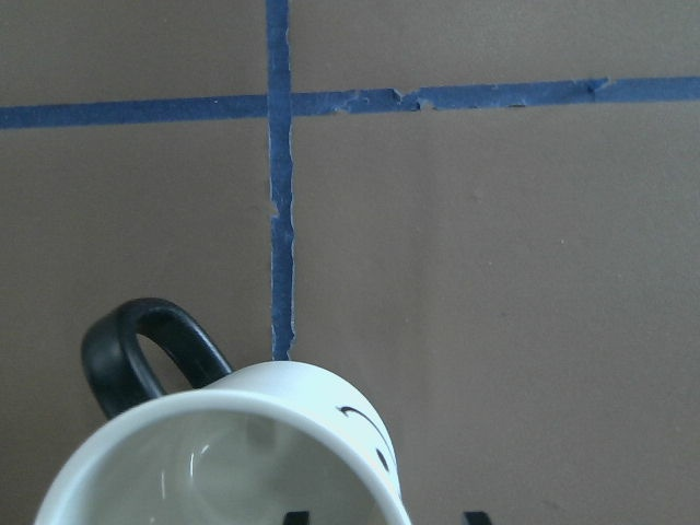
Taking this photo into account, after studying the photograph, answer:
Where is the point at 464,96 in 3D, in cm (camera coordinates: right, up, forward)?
(4.7, 7.0, 21.1)

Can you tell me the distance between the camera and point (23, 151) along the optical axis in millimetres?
219

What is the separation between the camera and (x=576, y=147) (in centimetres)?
20.8

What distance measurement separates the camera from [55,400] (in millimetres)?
215

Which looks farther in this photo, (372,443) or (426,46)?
(426,46)

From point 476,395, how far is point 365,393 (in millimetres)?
45

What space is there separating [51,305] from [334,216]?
0.415ft

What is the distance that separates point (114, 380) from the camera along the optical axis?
0.474 ft

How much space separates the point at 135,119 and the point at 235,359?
4.37 inches

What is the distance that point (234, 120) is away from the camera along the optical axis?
0.215 m

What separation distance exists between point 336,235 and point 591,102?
118 mm

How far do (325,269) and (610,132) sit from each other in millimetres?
130

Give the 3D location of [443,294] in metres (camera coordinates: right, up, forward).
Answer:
(0.038, -0.012, 0.208)

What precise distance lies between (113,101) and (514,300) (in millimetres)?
189

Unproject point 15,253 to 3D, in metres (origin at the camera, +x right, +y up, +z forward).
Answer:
(-0.144, 0.005, 0.218)

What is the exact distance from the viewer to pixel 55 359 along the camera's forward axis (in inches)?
8.48

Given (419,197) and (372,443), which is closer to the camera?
(372,443)

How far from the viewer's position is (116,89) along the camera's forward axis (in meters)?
0.218

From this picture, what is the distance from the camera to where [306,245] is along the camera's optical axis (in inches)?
8.34

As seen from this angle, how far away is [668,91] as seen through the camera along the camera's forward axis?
207 millimetres
